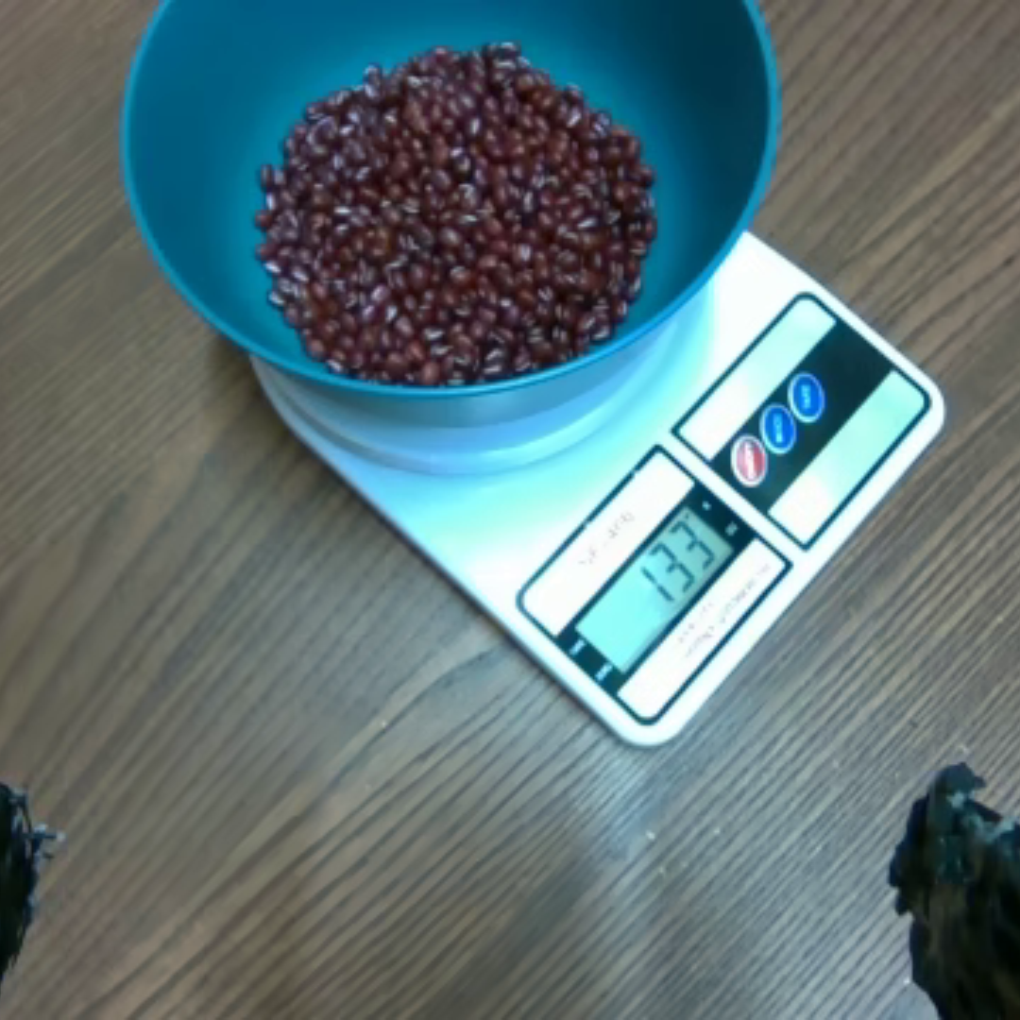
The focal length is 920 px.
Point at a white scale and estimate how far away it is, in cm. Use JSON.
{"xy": [636, 514], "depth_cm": 28.1}
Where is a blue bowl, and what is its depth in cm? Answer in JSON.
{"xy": [239, 58], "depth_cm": 27.1}
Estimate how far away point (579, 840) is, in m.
0.274
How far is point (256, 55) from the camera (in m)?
0.277
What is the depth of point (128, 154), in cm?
23.0
